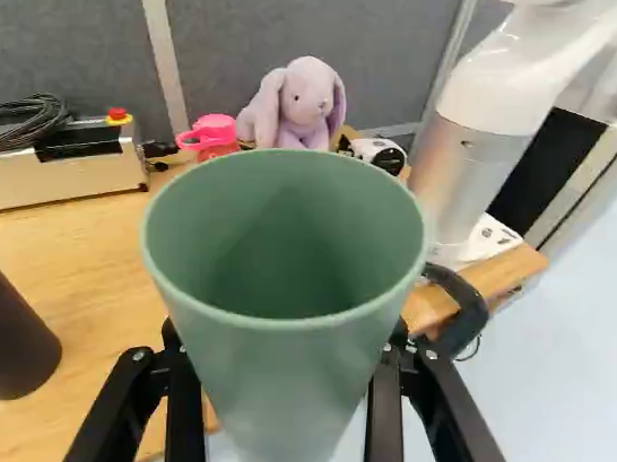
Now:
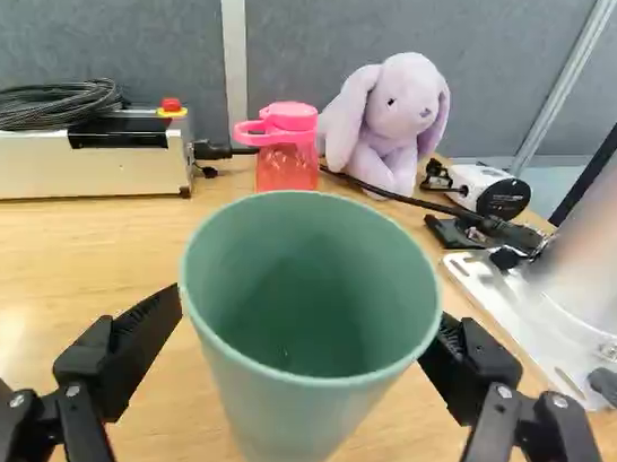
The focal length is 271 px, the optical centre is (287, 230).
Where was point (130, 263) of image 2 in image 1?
[113, 246]
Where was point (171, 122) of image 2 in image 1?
[121, 130]
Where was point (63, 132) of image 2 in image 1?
[31, 150]
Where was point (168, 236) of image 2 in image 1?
[138, 223]
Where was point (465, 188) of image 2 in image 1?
[361, 157]
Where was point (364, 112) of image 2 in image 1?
[278, 106]
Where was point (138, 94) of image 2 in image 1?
[84, 105]
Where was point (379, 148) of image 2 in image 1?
[296, 132]
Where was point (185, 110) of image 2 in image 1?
[130, 116]
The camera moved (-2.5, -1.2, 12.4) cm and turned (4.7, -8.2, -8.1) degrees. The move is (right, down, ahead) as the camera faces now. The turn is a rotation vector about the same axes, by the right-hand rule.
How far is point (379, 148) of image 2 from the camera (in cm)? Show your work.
Same point in image 1: (296, 132)
Lens distortion: small
Corrected for the turn = (296, 132) rotated by (-4.7, 8.2, 8.1) degrees = (347, 160)
Shift in x = 347 - 379 = -32 px
Pixels from centre = 347 - 287 = 60 px
Depth = (focal length × move right - pixels from centre × move ahead) / shift = (271 × (-2.5) - 60 × 12.4) / (-32) = (-677.5 - 744) / (-32) = -1421.5 / (-32) = 44.4 cm
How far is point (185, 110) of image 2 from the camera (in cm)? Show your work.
Same point in image 1: (130, 116)
Lens distortion: small
Corrected for the turn = (130, 116) rotated by (-4.7, 8.2, 8.1) degrees = (196, 131)
Shift in y = 131 - 110 = 21 px
Pixels from centre = 131 - 230 = -99 px
Depth = (focal length × move down - pixels from centre × move ahead) / shift = (271 × (-1.2) - (-99) × 12.4) / 21 = (-325.2 - (-1227.6)) / 21 = 902.4 / 21 = 43.0 cm
